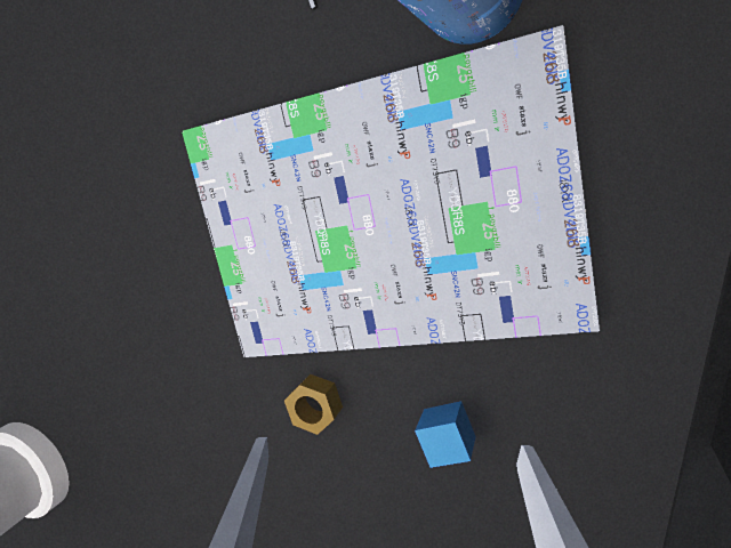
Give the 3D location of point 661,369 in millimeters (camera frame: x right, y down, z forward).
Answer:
(162, 52, 278)

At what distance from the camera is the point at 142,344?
0.397 meters

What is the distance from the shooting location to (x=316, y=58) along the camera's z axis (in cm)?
29.4

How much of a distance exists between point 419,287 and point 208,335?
0.553 ft

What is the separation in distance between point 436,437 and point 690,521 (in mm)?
1224

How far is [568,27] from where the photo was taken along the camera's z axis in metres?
0.250

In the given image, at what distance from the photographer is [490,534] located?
1.119 feet

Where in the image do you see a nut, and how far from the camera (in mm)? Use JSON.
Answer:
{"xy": [306, 411], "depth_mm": 354}

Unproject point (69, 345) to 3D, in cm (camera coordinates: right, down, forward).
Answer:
(-24.6, 5.9, 42.4)

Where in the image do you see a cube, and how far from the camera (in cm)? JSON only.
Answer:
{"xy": [446, 434], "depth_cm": 30.2}

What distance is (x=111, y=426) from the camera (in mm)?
433

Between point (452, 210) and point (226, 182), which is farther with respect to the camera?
point (226, 182)

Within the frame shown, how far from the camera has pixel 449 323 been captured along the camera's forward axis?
0.299 m

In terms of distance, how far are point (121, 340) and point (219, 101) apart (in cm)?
20.8

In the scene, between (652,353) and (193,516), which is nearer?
(652,353)

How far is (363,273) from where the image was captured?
308 millimetres

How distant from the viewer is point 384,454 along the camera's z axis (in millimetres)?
352

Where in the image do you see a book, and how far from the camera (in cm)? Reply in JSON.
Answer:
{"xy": [404, 207], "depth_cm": 28.9}

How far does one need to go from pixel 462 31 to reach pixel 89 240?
30.9 centimetres

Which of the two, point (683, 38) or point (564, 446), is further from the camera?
point (564, 446)
